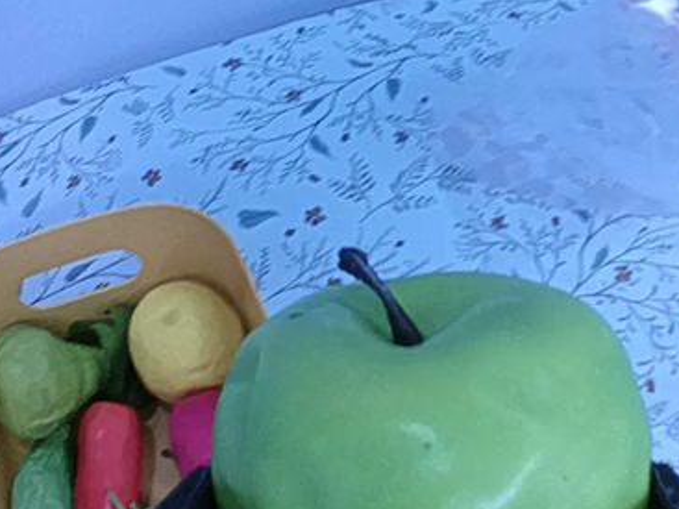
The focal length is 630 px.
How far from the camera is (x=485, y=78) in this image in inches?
22.21

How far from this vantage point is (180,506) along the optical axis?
0.085 m

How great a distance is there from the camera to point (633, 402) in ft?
0.273

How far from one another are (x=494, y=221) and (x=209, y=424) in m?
0.269

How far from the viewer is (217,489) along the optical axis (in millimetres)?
90

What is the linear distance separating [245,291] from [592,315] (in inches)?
10.82

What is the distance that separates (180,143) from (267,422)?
47.4 centimetres

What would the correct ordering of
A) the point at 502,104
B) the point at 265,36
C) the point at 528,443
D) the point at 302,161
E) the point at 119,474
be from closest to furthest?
the point at 528,443 < the point at 119,474 < the point at 302,161 < the point at 502,104 < the point at 265,36

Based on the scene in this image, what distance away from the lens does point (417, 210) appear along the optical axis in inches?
19.17

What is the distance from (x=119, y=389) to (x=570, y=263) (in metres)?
0.334

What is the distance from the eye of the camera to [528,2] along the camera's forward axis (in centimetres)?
63.0

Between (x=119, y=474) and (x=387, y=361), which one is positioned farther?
(x=119, y=474)

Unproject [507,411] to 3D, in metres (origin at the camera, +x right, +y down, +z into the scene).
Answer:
(0.020, 0.019, 0.074)

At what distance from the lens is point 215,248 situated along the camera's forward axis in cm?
35.8

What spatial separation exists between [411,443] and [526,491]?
0.015m

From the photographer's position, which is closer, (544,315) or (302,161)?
(544,315)

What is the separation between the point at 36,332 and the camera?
35.5 centimetres

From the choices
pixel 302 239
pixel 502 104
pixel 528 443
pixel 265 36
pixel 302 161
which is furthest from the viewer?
pixel 265 36

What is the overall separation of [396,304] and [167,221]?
11.05 inches

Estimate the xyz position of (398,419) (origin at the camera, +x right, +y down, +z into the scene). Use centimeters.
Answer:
(0.7, 2.0, 7.4)

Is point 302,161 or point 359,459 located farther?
point 302,161

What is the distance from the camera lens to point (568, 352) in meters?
0.082

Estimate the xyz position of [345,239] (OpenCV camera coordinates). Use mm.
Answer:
(4, -11, 474)
